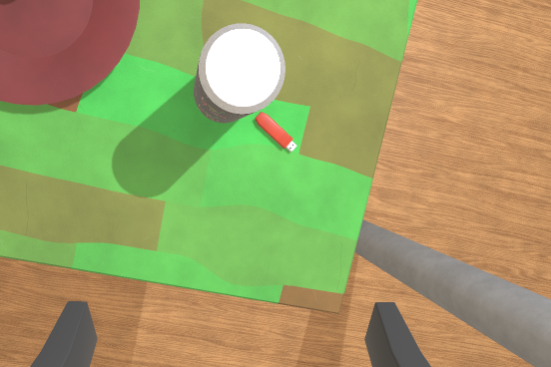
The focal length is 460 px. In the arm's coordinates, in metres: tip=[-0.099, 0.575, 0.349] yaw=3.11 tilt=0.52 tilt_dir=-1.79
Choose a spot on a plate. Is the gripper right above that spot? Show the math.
Plate: pixel (27, 31)
Going straight down, the gripper lands at: (197, 197)
Error right in the image ≈ -0.138 m
Error up in the image ≈ 0.140 m
Image right, in the arm's axes = (cos(yaw), sin(yaw)) = (cos(3.11), sin(3.11)) = (-1.000, 0.032)
Image up, in the arm's axes = (-sin(yaw), cos(yaw)) = (-0.032, -1.000)
Move = error right × image right + error up × image up = -0.138 × (-1.000, 0.032) + 0.140 × (-0.032, -1.000) = (0.134, -0.144) m
Goal = tip + move = (-0.099, 0.575) + (0.134, -0.144) = (0.035, 0.431) m
Distance to move = √(0.134² + (-0.144)²) = 0.197 m
Lined up (within 0.02 m)? 0.197 ≥ 0.02, so no
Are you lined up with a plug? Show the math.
Plug: pixel (275, 132)
Going straight down, the gripper lands at: (197, 197)
Error right in the image ≈ 0.070 m
Error up in the image ≈ 0.058 m
Image right, in the arm's axes = (cos(yaw), sin(yaw)) = (cos(3.11), sin(3.11)) = (-1.000, 0.032)
Image up, in the arm's axes = (-sin(yaw), cos(yaw)) = (-0.032, -1.000)
Move = error right × image right + error up × image up = 0.070 × (-1.000, 0.032) + 0.058 × (-0.032, -1.000) = (-0.072, -0.056) m
Goal = tip + move = (-0.099, 0.575) + (-0.072, -0.056) = (-0.171, 0.519) m
Distance to move = √((-0.072)² + (-0.056)²) = 0.091 m
Lined up (within 0.02 m)? 0.091 ≥ 0.02, so no
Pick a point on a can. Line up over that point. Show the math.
Can: pixel (238, 73)
Going straight down, the gripper lands at: (197, 197)
Error right in the image ≈ 0.020 m
Error up in the image ≈ 0.090 m
Image right, in the arm's axes = (cos(yaw), sin(yaw)) = (cos(3.11), sin(3.11)) = (-1.000, 0.032)
Image up, in the arm's axes = (-sin(yaw), cos(yaw)) = (-0.032, -1.000)
Move = error right × image right + error up × image up = 0.020 × (-1.000, 0.032) + 0.090 × (-0.032, -1.000) = (-0.023, -0.089) m
Goal = tip + move = (-0.099, 0.575) + (-0.023, -0.089) = (-0.122, 0.486) m
Distance to move = √((-0.023)² + (-0.089)²) = 0.092 m
Lined up already (within 0.02 m)? 0.092 ≥ 0.02, so no
